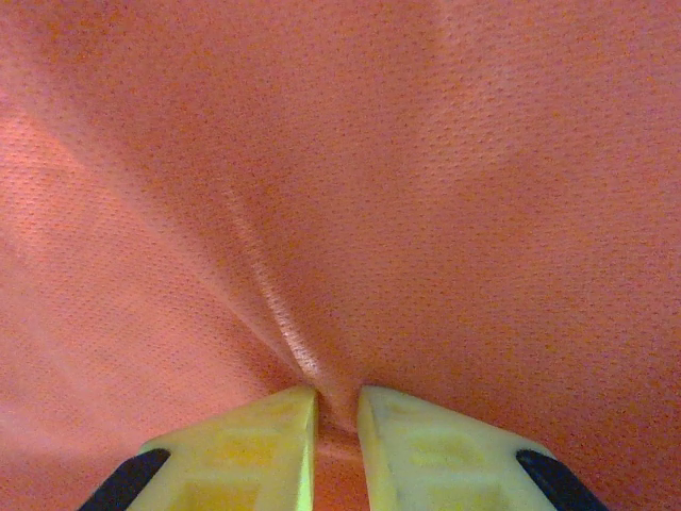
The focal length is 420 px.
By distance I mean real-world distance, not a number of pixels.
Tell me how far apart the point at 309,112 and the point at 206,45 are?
0.81 inches

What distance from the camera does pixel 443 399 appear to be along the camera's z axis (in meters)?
0.08

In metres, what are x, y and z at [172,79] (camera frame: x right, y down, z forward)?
(-0.028, -0.030, 0.070)

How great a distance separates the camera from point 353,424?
0.281 ft

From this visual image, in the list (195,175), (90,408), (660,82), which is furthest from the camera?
(90,408)

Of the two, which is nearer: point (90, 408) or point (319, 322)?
point (319, 322)

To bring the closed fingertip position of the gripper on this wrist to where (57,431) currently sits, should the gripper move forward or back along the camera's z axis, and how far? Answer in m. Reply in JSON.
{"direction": "forward", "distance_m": 0.024}

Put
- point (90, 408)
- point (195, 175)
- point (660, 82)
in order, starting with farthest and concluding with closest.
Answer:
point (90, 408)
point (195, 175)
point (660, 82)

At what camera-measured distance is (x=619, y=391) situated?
0.07 meters

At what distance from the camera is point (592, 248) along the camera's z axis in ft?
0.21

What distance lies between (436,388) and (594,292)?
0.107 ft

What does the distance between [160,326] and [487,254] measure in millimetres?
72

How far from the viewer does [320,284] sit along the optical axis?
7.6 cm

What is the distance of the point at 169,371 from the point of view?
98 mm

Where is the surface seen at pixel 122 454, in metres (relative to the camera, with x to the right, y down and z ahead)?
(-0.060, 0.056, 0.116)

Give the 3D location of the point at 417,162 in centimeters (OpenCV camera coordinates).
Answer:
(1.2, -1.4, 6.3)

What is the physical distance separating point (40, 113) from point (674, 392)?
118mm

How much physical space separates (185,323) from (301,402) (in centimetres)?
3.1

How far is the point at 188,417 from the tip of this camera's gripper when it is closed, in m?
0.04

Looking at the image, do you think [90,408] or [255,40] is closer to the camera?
[255,40]

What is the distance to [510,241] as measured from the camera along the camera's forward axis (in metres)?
0.07

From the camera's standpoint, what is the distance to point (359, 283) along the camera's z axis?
0.07 metres

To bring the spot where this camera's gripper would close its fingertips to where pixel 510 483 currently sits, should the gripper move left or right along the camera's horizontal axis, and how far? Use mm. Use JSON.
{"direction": "right", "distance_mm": 22}

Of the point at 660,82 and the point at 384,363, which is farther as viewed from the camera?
the point at 384,363

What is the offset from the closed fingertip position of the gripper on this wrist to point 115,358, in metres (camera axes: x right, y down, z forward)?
(-0.056, -0.008, 0.008)

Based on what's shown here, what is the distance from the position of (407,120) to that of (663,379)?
0.192 ft

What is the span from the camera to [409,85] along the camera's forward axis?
2.57 inches
